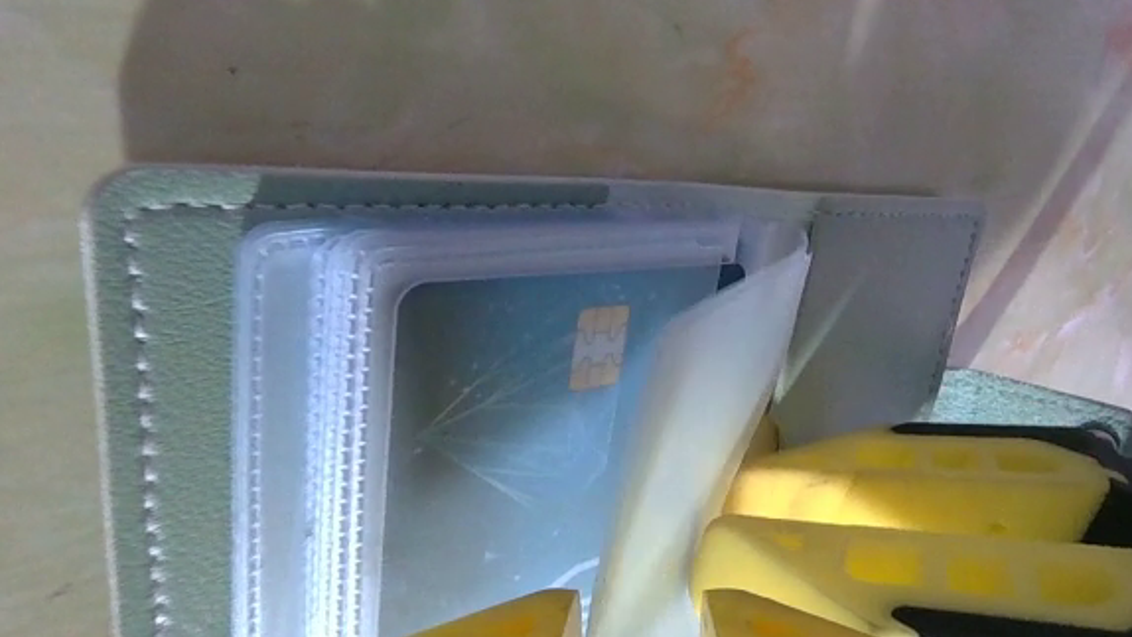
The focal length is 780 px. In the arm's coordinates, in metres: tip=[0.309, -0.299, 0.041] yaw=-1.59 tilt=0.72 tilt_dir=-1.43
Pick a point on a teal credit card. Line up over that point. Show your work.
Teal credit card: at (494, 436)
Going straight down, the gripper lands at: (567, 520)
Error right in the image: about -0.010 m
Error up in the image: about 0.017 m
Image right, in the arm's axes = (cos(yaw), sin(yaw)) = (cos(-1.59), sin(-1.59)) = (-0.019, -1.000)
Image up, in the arm's axes = (-sin(yaw), cos(yaw)) = (1.000, -0.019)
Move = error right * image right + error up * image up = -0.010 * (-0.019, -1.000) + 0.017 * (1.000, -0.019) = (0.017, 0.010) m
Goal = tip + move = (0.309, -0.299) + (0.017, 0.010) = (0.326, -0.289) m
Length of the move = sqrt(0.017^2 + 0.010^2) = 0.01972 m
Already lined up (within 0.02 m)? 0.01972 < 0.02, so yes
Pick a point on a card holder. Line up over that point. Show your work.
Card holder: at (168, 456)
Going straight down, the gripper lands at: (567, 520)
Error right in the image: about -0.042 m
Error up in the image: about 0.024 m
Image right, in the arm's axes = (cos(yaw), sin(yaw)) = (cos(-1.59), sin(-1.59)) = (-0.019, -1.000)
Image up, in the arm's axes = (-sin(yaw), cos(yaw)) = (1.000, -0.019)
Move = error right * image right + error up * image up = -0.042 * (-0.019, -1.000) + 0.024 * (1.000, -0.019) = (0.025, 0.042) m
Goal = tip + move = (0.309, -0.299) + (0.025, 0.042) = (0.334, -0.257) m
Length of the move = sqrt(0.025^2 + 0.042^2) = 0.049 m
Already lined up (within 0.02 m)? 0.049 >= 0.02, so no
